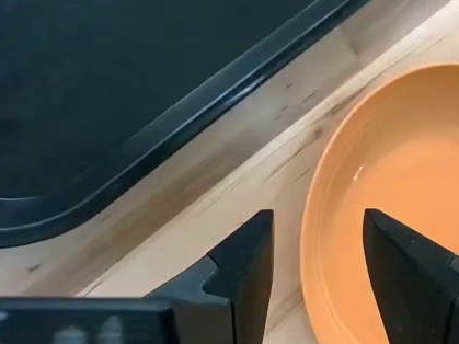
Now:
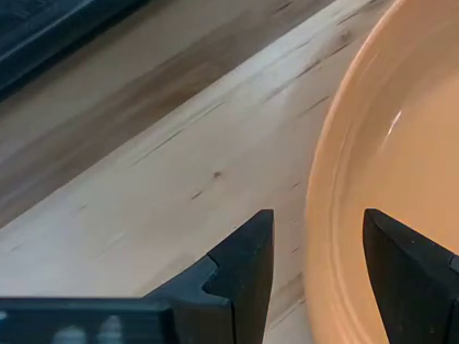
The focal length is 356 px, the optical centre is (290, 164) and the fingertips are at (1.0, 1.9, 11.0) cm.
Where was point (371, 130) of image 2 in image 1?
[344, 179]
